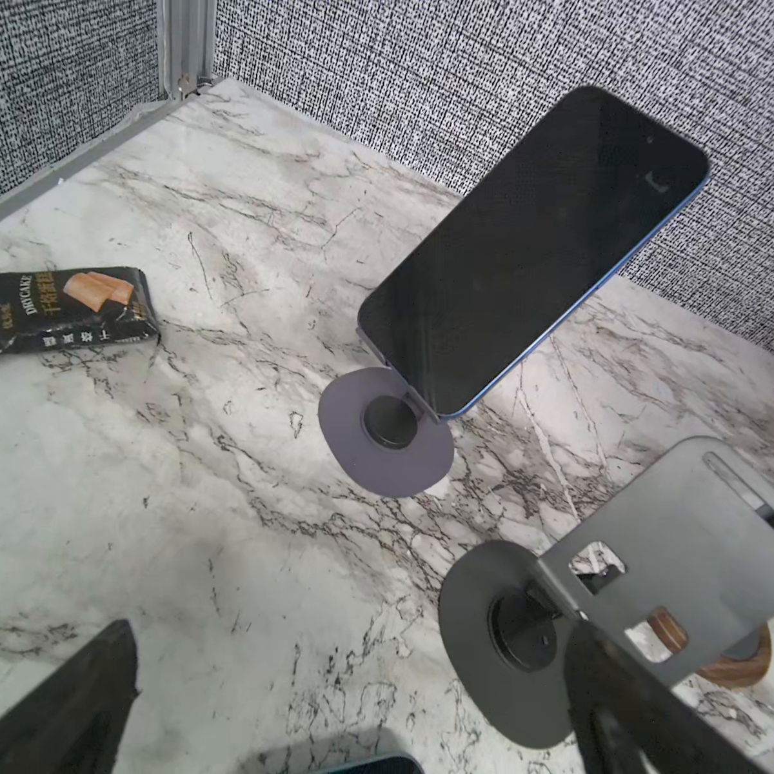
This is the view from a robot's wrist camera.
Input: To close the sideways distance to the black phone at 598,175, should the arm shift left or right as seen by the wrist camera?
Options: left | right
Output: right
Input: Looking from the bottom of the picture upward, is the black phone seen later than the snack packet at 78,307?
Options: no | yes
Output: yes
Input: If the snack packet at 78,307 and the black phone were packed into a tray keeping their left-to-right order from the photo, which end would the snack packet at 78,307 go in, left or right?
Options: right | left
Output: left
Input: If objects in the photo were listed from top to bottom, which of the black phone or the snack packet at 78,307 would come later?
Options: the black phone | the snack packet
Output: the snack packet
Input: If an object at the centre and the grey phone stand at 723,560 were listed from right to left, would the grey phone stand at 723,560 be listed before or after the centre object?
Options: after | before
Output: before
